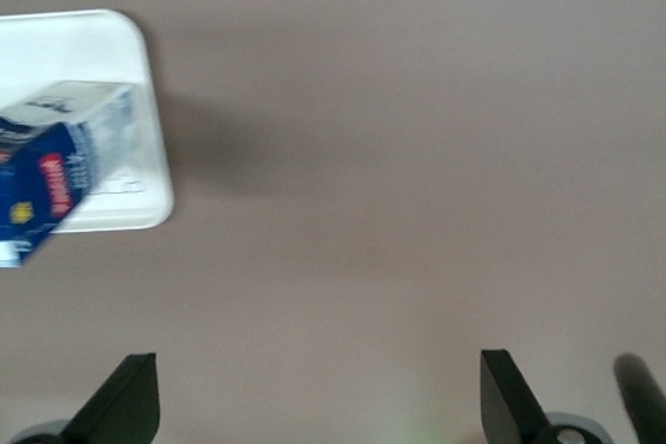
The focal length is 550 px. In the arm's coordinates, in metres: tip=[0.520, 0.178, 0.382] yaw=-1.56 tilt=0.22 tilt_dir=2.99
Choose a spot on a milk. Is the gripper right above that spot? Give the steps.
Milk: at (21, 171)
Going straight down, the gripper lands at: (353, 92)
Error right in the picture: about -0.214 m
Error up in the picture: about -0.012 m
Picture right, in the arm's axes = (cos(yaw), sin(yaw)) = (cos(-1.56), sin(-1.56)) = (0.011, -1.000)
Picture up, in the arm's axes = (-sin(yaw), cos(yaw)) = (1.000, 0.011)
Move = error right * picture right + error up * picture up = -0.214 * (0.011, -1.000) + (-0.012) * (1.000, 0.011) = (-0.014, 0.214) m
New position = tip + move = (0.520, 0.178) + (-0.014, 0.214) = (0.506, 0.392) m
Length of the move = sqrt((-0.014)^2 + 0.214^2) = 0.214 m
Lined up (within 0.02 m)? 0.214 >= 0.02, so no
